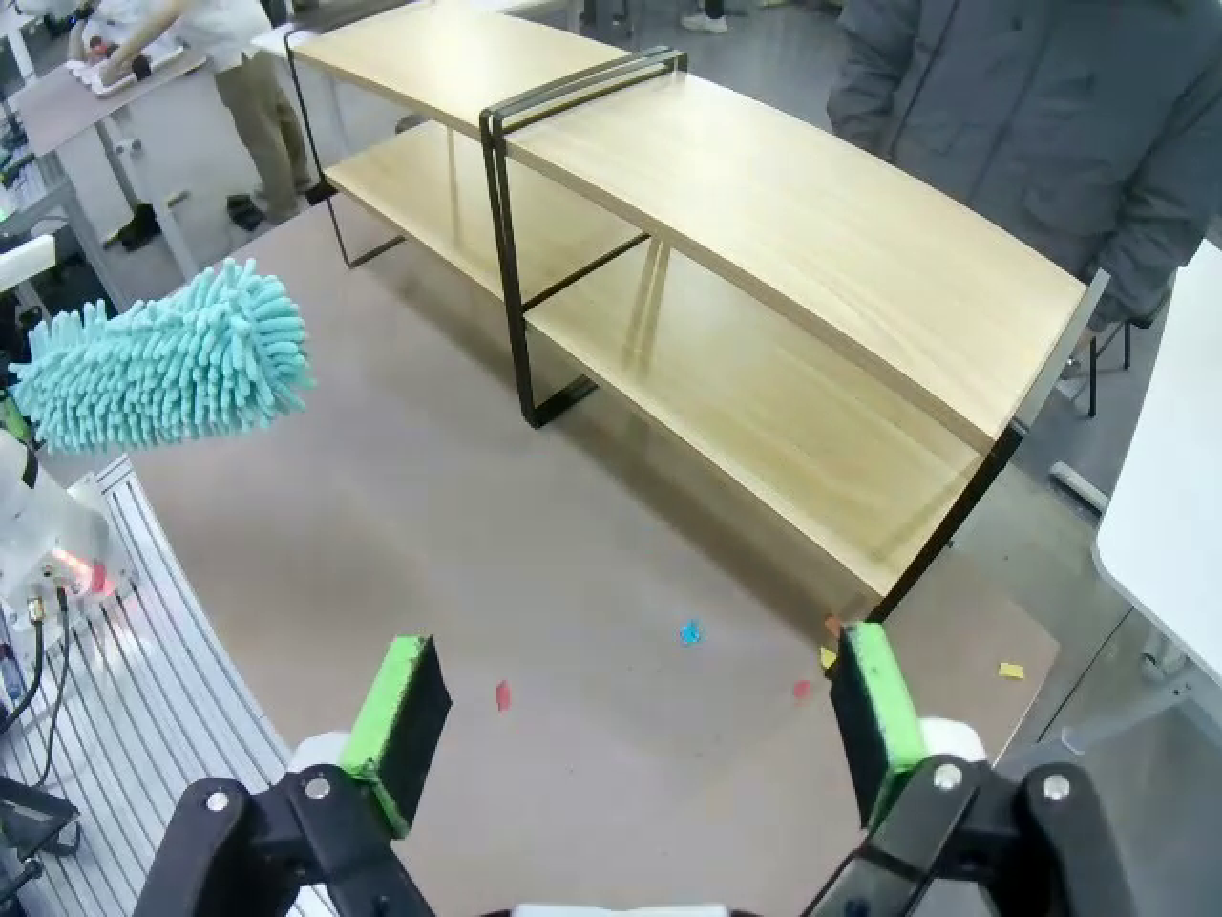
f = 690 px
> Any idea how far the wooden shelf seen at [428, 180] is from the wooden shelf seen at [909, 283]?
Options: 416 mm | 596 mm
596 mm
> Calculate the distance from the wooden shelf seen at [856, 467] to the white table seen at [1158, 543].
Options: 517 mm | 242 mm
517 mm
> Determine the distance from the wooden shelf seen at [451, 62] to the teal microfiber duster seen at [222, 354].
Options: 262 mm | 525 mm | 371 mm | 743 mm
371 mm
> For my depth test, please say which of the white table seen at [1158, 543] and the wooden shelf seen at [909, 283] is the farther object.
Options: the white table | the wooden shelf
the white table
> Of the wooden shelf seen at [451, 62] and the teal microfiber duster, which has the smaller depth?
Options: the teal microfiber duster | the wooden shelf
the teal microfiber duster
